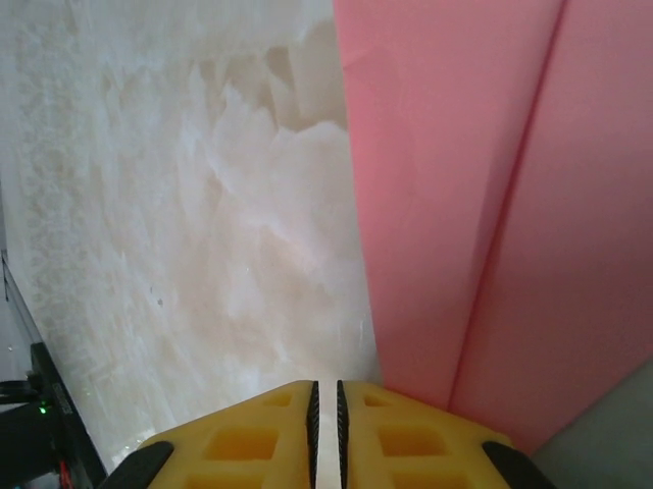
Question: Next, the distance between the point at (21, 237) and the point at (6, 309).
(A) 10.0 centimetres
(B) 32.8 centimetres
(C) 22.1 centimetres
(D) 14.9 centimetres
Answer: (C) 22.1 centimetres

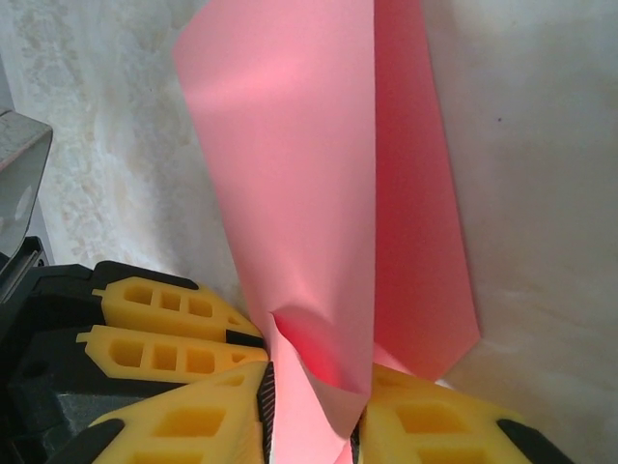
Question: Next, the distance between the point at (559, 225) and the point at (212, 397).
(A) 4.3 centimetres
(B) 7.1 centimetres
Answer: (B) 7.1 centimetres

